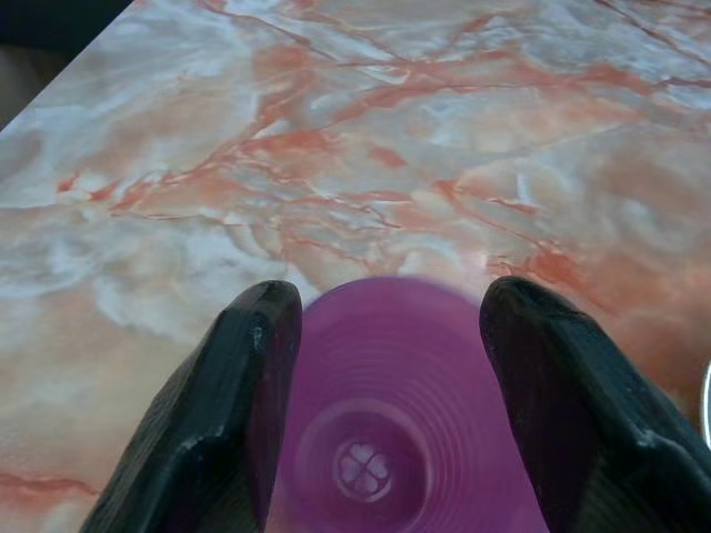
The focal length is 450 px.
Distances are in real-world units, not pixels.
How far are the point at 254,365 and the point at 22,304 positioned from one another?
8.24 inches

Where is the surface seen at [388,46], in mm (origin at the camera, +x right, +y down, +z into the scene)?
(25, -203, 409)

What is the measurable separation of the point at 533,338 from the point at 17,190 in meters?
0.300

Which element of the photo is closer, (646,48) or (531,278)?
(531,278)

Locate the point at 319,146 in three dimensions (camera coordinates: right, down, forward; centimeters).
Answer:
(-2.9, -8.3, 30.7)

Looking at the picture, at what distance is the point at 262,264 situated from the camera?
0.238m

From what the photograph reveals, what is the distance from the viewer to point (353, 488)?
0.173m

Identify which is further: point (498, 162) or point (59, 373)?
point (498, 162)

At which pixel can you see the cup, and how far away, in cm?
[378,445], 18.3 cm

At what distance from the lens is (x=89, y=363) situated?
197mm

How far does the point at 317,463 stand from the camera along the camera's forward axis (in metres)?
0.177

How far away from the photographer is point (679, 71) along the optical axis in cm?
42.9

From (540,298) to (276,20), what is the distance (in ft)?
1.420

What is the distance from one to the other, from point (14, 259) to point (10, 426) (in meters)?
0.094

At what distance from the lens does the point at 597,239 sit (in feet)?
0.885

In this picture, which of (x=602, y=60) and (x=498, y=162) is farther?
(x=602, y=60)

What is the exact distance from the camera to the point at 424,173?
296 millimetres

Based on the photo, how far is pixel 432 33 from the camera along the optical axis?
434 mm
